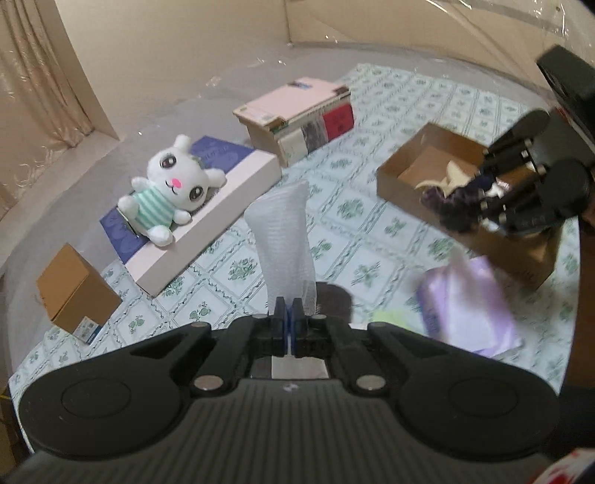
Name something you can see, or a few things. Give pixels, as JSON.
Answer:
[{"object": "white mesh sleeve", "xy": [282, 237]}]

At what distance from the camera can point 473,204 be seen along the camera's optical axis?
20.5cm

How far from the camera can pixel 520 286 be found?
308mm

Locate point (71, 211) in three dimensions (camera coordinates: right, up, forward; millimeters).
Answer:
(-743, 85, 725)

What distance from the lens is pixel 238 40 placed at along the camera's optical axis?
3.948 ft

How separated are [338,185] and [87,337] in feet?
1.844

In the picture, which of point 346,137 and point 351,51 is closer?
point 346,137

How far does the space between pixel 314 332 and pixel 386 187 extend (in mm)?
392

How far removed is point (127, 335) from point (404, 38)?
1.564 metres

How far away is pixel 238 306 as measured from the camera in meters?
0.404

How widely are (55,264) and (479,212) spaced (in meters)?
0.677

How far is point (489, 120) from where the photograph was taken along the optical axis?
0.598m

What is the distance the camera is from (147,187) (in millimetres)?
408

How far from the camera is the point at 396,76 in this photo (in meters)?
0.842

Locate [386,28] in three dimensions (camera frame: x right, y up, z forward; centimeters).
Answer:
(48.7, 105.0, 105.2)

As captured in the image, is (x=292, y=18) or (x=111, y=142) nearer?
(x=111, y=142)

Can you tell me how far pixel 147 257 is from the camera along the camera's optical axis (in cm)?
42.6

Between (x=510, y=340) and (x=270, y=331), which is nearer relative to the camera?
(x=270, y=331)
